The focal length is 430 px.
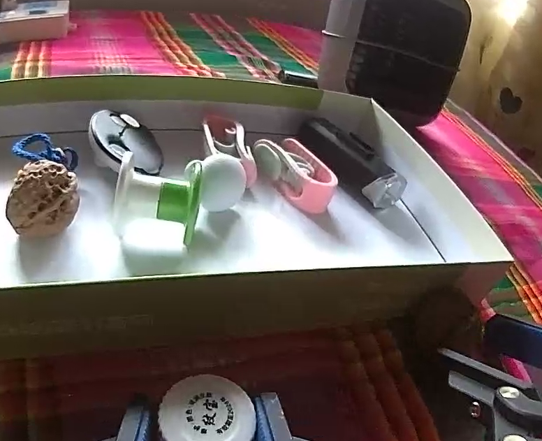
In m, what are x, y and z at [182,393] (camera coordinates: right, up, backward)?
(-0.023, -0.046, -0.107)

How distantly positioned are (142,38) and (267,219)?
28.4 centimetres

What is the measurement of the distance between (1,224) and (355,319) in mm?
150

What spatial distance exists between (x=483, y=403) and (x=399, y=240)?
114 millimetres

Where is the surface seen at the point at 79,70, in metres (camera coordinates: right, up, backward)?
(-0.139, 0.120, -0.292)

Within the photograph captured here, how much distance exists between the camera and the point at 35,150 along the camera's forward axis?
0.198 metres

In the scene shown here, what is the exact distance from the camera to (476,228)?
0.200 meters

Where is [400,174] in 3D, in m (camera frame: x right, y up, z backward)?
(0.078, 0.029, -0.253)

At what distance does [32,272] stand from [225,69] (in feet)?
0.864

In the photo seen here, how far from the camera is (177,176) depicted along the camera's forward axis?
21.0cm

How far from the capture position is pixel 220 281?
12.0cm

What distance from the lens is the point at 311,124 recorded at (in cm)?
25.2

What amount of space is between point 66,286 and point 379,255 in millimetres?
149

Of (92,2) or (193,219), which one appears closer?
(193,219)

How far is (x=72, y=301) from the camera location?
10.6 centimetres

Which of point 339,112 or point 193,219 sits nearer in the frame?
point 193,219

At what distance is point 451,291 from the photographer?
0.551 feet

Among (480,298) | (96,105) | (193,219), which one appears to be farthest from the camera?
(96,105)

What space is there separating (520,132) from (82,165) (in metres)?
0.823

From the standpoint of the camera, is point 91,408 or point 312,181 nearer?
point 91,408

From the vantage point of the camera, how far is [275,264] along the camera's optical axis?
7.13 inches

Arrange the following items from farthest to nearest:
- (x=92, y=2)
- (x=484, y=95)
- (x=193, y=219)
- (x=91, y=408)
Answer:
(x=484, y=95), (x=92, y=2), (x=193, y=219), (x=91, y=408)

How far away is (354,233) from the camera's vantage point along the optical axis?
215mm
